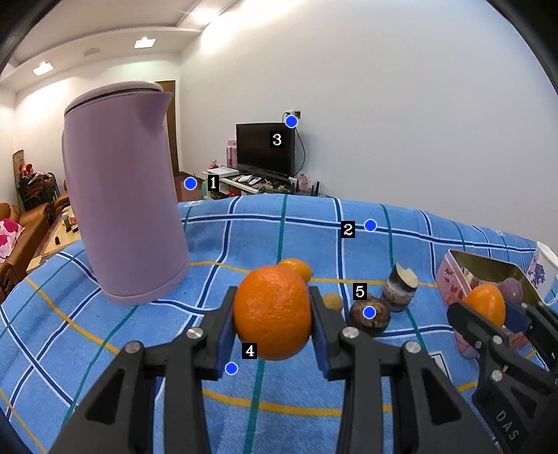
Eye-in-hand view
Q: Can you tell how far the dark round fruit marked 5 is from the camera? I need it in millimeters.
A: 177
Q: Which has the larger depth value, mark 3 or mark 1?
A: mark 1
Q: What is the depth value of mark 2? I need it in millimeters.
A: 286
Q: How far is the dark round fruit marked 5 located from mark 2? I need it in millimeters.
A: 149
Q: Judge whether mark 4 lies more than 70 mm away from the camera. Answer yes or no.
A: yes
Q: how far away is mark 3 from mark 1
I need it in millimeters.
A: 2571
